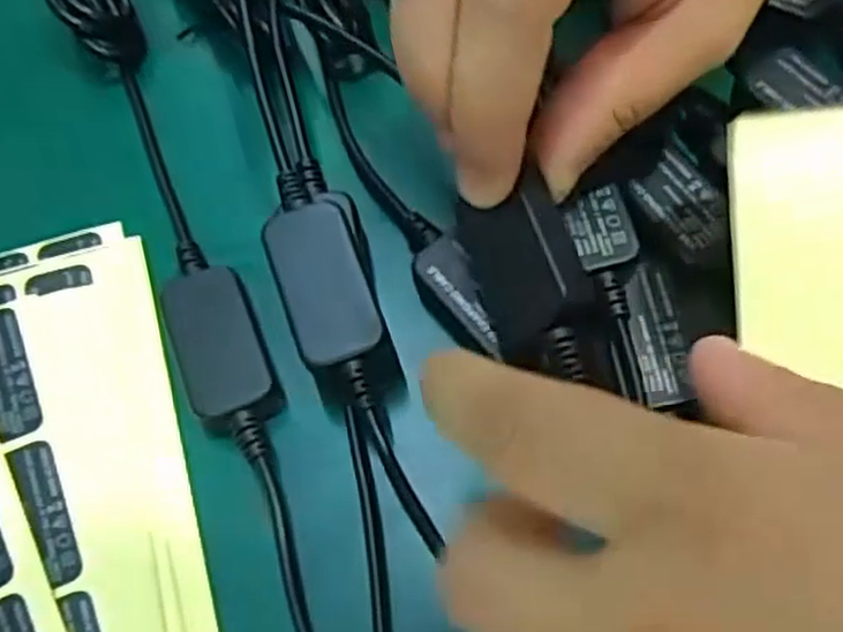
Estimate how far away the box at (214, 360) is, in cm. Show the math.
Edge pixels: (177, 274), (228, 430)
Actual size ≈ 4.2 cm
Apparent size = √((228 − 177)² + (430 − 274)²) = 164 px
Focal length ≈ 830 px
Depth = focal length × actual size / apparent size = 830 × 4.2 / 164 = 21.3 cm
